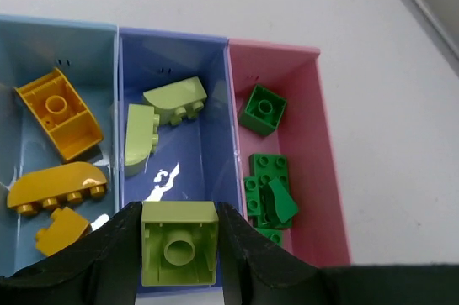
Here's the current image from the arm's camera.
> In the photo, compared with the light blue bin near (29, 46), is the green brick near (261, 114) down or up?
Down.
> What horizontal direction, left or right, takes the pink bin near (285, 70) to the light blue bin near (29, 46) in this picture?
Left.
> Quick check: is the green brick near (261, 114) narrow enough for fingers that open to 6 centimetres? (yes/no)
Yes.
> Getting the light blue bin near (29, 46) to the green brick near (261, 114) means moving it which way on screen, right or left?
Right.
